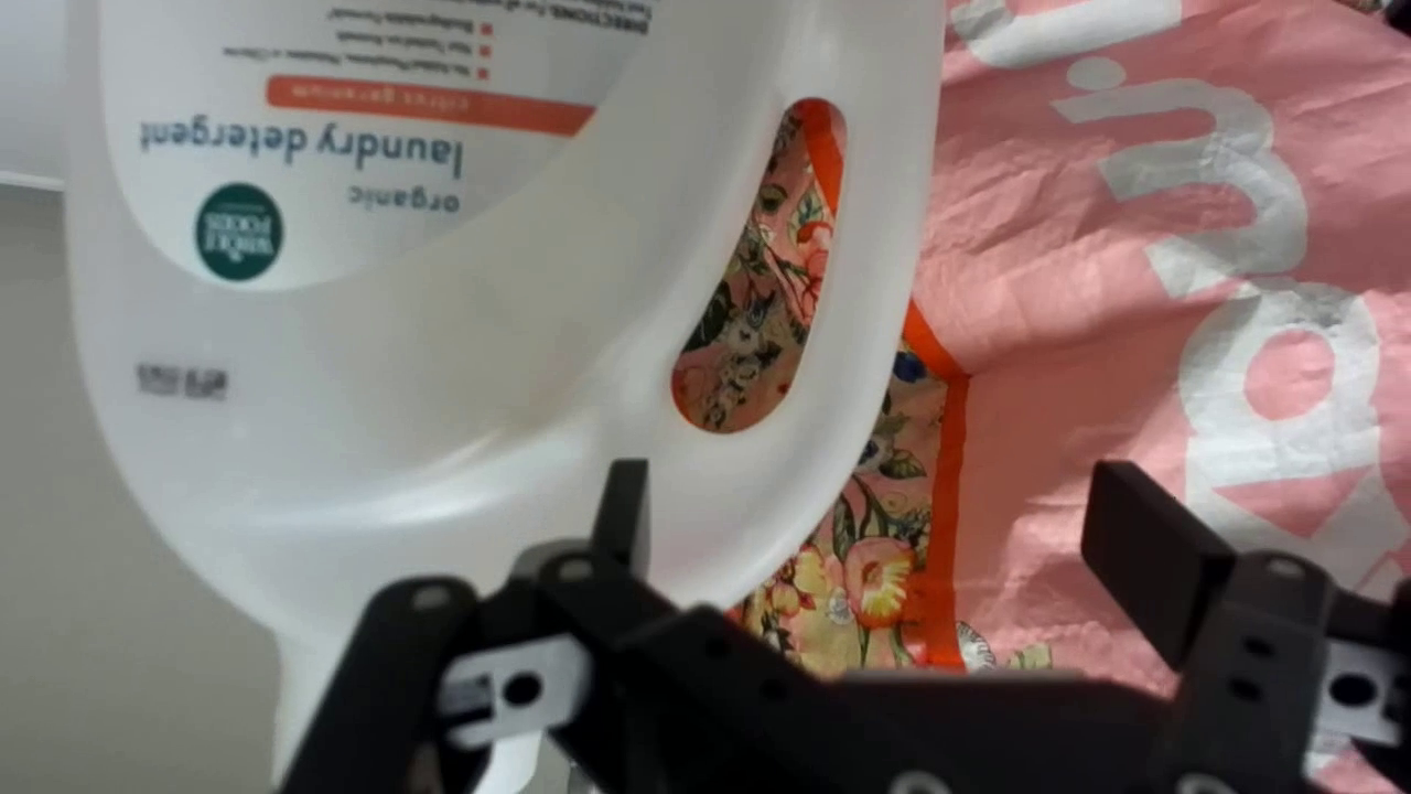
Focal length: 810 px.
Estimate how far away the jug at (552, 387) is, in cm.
16.4
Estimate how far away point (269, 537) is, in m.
0.152
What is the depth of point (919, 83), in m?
0.190
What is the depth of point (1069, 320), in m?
0.227
